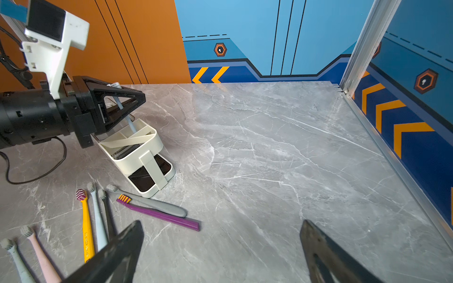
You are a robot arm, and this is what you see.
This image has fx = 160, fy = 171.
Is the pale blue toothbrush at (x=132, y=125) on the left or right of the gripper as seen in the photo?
Left.
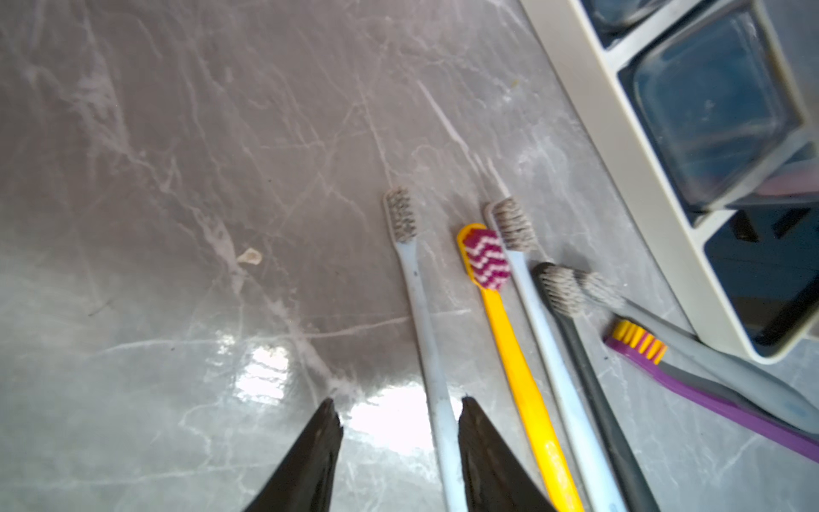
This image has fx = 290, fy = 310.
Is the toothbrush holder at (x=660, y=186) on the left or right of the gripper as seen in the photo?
Right.
